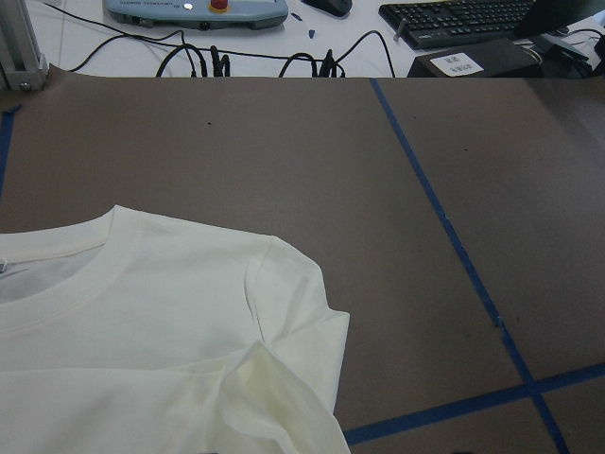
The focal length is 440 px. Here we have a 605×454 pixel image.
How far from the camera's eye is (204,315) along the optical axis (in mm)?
336

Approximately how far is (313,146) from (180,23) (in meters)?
0.414

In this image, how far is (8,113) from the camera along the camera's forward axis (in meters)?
0.416

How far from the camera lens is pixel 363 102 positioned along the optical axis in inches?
20.94

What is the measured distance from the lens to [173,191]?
15.76 inches

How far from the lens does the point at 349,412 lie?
313mm

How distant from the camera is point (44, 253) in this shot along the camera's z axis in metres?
0.342

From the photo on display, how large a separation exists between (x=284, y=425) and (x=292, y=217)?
0.181 metres

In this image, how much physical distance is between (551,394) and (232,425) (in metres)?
0.253

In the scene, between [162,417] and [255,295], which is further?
[255,295]

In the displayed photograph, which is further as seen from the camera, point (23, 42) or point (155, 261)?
point (23, 42)

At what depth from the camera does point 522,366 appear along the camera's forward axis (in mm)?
360

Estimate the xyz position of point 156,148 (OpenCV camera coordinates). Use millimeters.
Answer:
(-142, -79, 427)

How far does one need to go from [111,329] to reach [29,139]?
21.1cm

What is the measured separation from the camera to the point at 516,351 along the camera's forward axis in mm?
368

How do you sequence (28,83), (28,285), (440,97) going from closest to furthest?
1. (28,285)
2. (28,83)
3. (440,97)

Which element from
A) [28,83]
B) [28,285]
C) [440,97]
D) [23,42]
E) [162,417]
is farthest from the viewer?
[440,97]

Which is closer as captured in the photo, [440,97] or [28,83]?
[28,83]

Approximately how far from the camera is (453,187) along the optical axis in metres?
0.472

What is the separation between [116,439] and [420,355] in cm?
22.5

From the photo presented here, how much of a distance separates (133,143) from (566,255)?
1.457 ft

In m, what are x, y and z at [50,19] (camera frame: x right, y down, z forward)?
(-0.396, -0.330, 0.685)

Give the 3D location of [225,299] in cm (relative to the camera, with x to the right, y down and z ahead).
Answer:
(-6.1, 5.5, 34.7)
